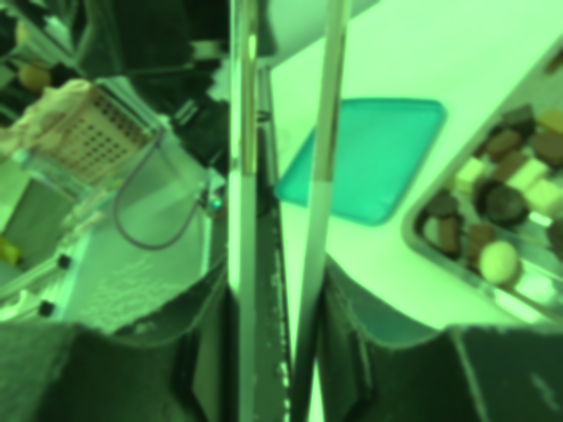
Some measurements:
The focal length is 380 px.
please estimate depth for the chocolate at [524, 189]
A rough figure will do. 34 cm
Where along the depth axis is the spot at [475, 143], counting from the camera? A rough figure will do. 40 cm
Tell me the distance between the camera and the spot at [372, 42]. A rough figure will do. 63 cm
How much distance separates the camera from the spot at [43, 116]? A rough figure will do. 84 cm
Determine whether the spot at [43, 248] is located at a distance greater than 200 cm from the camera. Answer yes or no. yes
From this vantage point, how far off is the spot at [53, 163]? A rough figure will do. 86 cm
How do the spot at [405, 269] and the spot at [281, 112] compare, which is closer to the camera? the spot at [405, 269]
